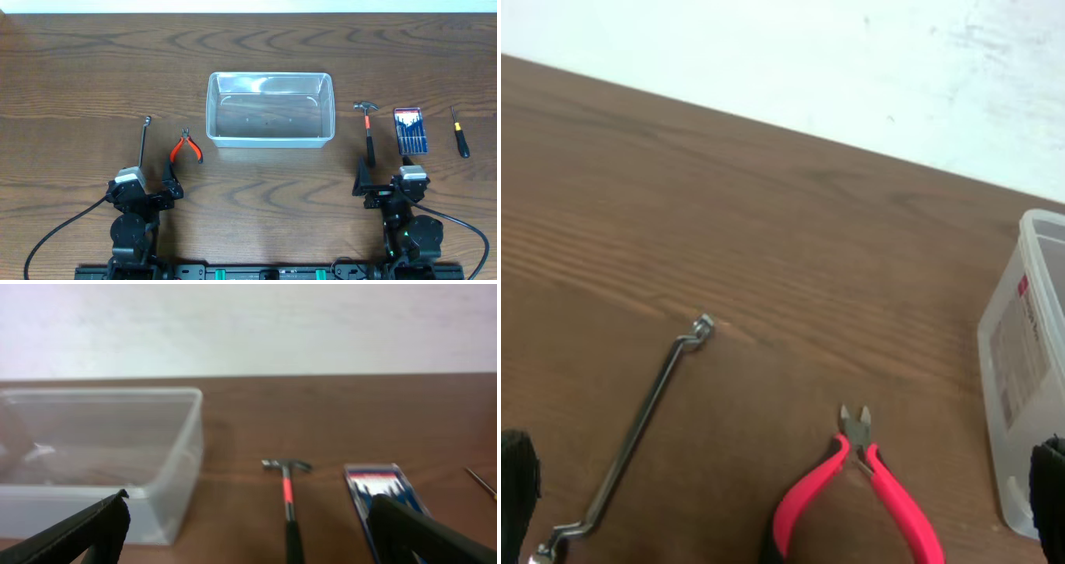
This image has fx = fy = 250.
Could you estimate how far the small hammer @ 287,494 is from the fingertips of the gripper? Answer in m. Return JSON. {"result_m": 0.223}
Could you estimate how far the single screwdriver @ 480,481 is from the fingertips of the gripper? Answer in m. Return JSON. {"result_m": 0.374}
